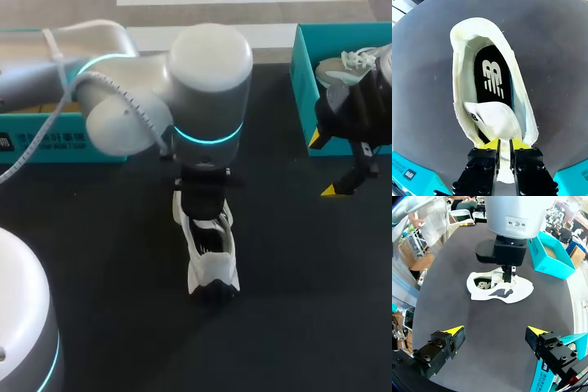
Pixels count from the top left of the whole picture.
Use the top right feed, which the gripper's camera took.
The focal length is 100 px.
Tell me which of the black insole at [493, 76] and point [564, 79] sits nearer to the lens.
Pretty sure it's the black insole at [493, 76].
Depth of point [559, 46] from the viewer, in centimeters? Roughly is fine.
Looks like 16cm.
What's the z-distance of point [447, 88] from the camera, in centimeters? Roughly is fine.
Approximately 20cm.
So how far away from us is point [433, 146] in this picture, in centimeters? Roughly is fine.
That's 23cm.
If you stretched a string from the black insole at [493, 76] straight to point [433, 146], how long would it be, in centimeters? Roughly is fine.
Best guess: 25cm.
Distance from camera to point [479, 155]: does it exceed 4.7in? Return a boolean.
false
